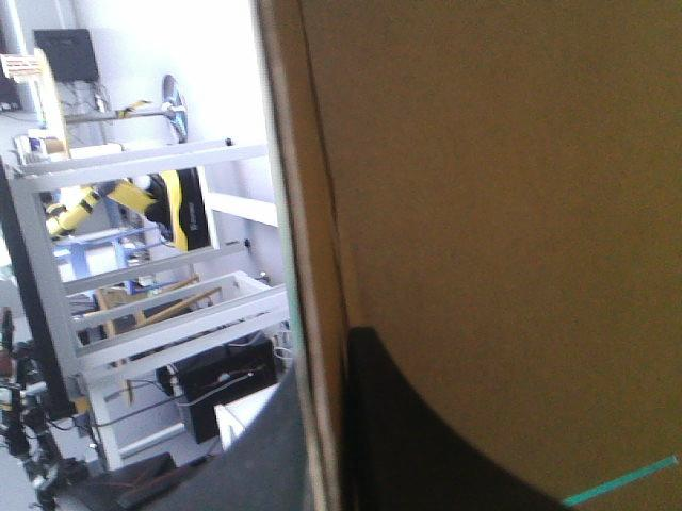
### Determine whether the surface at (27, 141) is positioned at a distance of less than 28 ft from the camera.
yep

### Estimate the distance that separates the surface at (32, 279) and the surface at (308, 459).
Approximately 5.5 ft.

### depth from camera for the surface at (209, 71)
About 8.5 ft.

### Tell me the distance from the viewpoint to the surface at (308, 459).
0.2 ft, roughly.

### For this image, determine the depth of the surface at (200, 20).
Its depth is about 8.3 ft.

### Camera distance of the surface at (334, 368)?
Roughly 0.3 ft.

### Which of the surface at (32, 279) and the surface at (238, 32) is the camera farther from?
The surface at (238, 32) lies farther out.

